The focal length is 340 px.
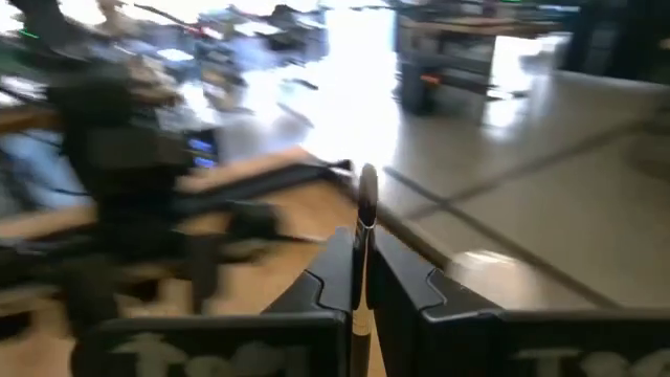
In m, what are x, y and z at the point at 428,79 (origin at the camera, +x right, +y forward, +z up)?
(0.927, 3.286, 1.030)

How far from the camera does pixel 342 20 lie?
13.266ft

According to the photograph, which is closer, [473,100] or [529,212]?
[529,212]

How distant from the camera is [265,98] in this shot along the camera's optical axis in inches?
152.87

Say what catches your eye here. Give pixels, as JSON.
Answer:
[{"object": "slim makeup brush", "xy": [365, 214]}]

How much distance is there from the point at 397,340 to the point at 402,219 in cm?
48.6

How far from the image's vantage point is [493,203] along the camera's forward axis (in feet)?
6.793

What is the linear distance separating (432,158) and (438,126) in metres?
0.694

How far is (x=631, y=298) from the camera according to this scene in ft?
4.651

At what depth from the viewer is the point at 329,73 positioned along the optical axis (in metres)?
4.371

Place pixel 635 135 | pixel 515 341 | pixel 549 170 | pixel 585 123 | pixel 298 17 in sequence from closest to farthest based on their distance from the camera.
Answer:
pixel 515 341 → pixel 549 170 → pixel 635 135 → pixel 585 123 → pixel 298 17

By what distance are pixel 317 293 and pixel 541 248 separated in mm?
1976

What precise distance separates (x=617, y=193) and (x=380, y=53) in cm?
286.4

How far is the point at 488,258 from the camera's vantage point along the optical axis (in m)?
0.270

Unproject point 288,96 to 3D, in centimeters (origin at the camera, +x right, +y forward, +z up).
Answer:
(-53.2, 409.2, 106.6)

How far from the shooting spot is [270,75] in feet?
13.680

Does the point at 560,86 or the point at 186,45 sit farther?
the point at 560,86

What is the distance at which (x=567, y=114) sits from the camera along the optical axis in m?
3.258
